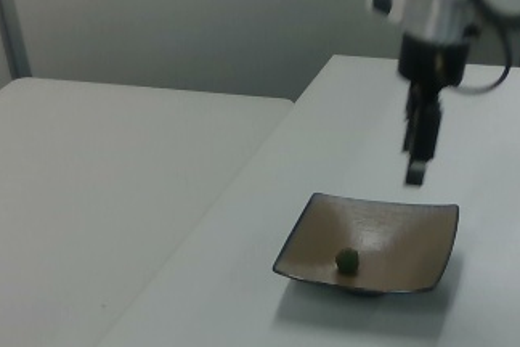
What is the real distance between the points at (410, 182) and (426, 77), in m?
0.119
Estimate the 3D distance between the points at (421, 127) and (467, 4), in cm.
13.5
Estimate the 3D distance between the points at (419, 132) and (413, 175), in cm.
6.2
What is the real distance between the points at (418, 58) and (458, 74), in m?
0.050
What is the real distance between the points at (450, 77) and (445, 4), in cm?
8.6
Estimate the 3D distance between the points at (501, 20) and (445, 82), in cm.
14.9
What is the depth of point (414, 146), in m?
1.075
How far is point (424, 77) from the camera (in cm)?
106.7
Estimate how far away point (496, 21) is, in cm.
93.6
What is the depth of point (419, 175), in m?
1.113
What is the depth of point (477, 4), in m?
0.934
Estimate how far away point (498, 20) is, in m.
0.928
